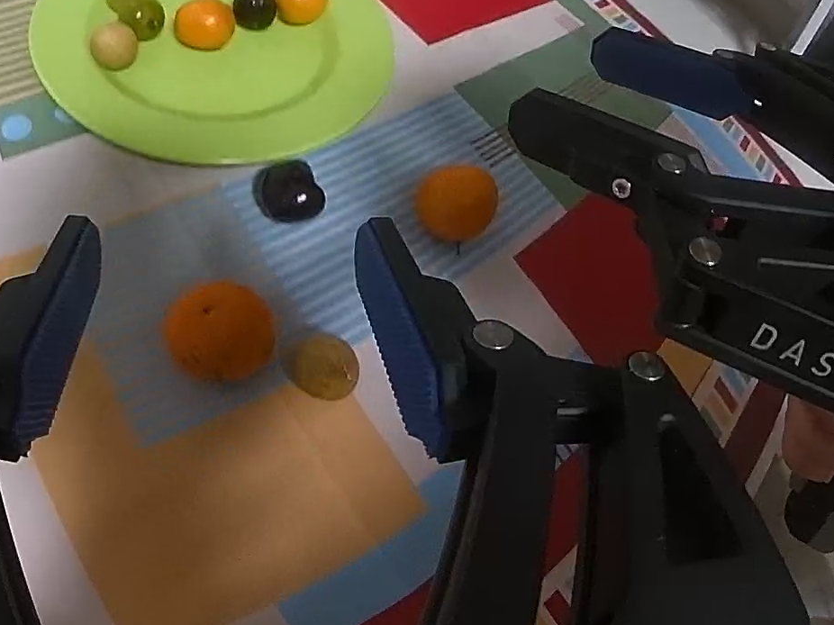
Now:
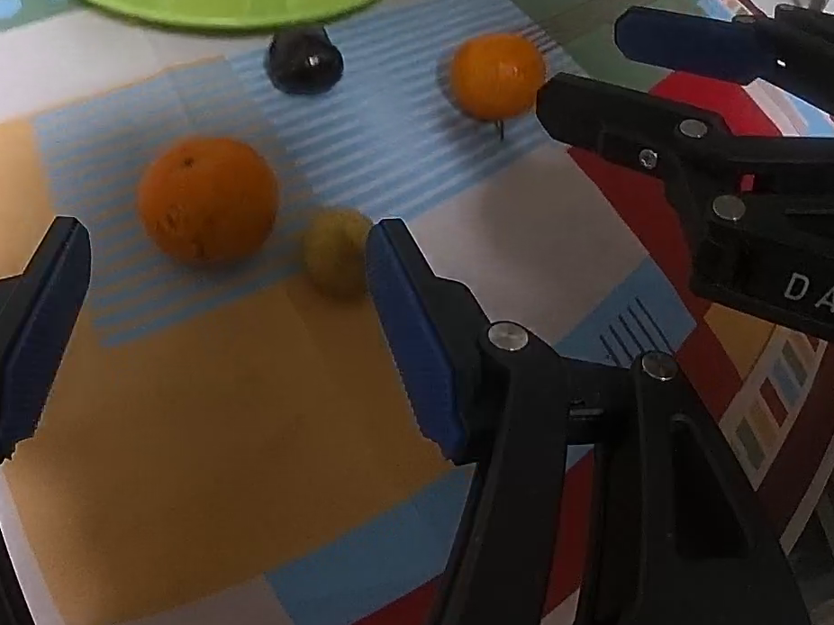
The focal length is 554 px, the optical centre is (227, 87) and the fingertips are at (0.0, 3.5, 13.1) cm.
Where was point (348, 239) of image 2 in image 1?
[331, 362]
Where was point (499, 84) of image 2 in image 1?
[460, 214]
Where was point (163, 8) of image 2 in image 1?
[162, 139]
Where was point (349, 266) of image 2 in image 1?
[333, 381]
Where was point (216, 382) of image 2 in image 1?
[228, 471]
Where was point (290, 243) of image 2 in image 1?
[284, 361]
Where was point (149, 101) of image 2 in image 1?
[156, 230]
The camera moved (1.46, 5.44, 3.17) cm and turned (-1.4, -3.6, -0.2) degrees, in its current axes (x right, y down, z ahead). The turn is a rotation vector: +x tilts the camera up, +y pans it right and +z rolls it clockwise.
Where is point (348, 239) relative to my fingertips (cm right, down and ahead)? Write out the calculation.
Same point in image 1: (331, 362)
Lens distortion: too large to triangulate
Depth by eye ≈ 15.4 cm
Right of the camera ≈ 3.5 cm
Down from the camera ≈ 4.4 cm
Offset = (right, down, depth) - fingertips = (3.5, 4.4, 15.4) - (0.0, 3.5, 13.1) = (3.5, 0.9, 2.3) cm
Between the fingers? no
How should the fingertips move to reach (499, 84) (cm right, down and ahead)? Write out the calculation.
Same point in image 1: (460, 214)
Lens distortion: too large to triangulate
Depth by eye ≈ 19.7 cm
Right of the camera ≈ 10.6 cm
Down from the camera ≈ -0.1 cm
Offset = (right, down, depth) - fingertips = (10.6, -0.1, 19.7) - (0.0, 3.5, 13.1) = (10.6, -3.6, 6.6) cm
Between the fingers? no
